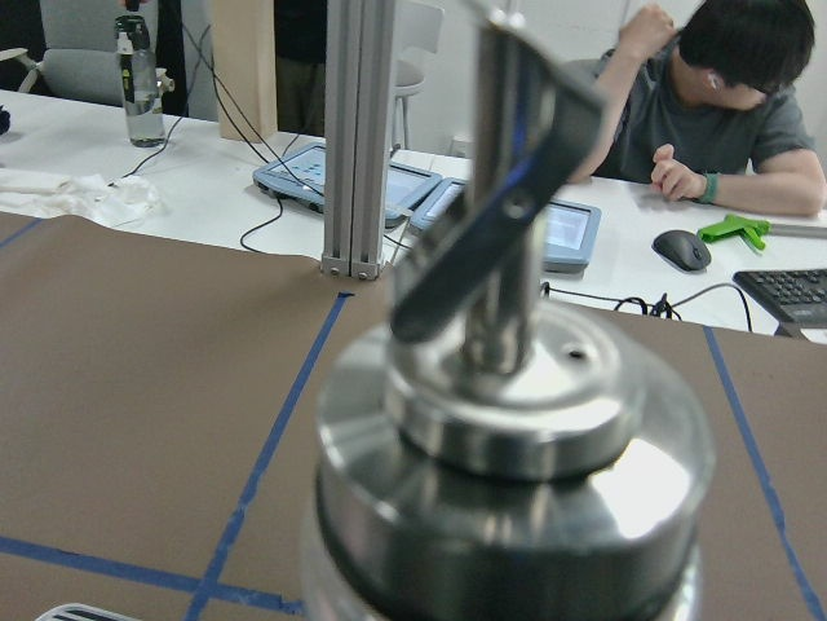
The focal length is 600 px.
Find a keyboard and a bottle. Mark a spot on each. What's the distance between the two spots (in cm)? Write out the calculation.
Keyboard: at (791, 294), depth: about 90.5 cm
Bottle: at (136, 58), depth: about 111.2 cm
Gap across the image: about 117.7 cm
Depth gap = 111.2 - 90.5 = 20.7 cm
Total distance = sqrt(gap across the image^2 + depth gap^2) = sqrt(117.7^2 + 20.7^2) = 119.5 cm
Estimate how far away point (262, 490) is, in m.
0.437
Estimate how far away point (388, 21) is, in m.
0.526
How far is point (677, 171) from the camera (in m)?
1.163
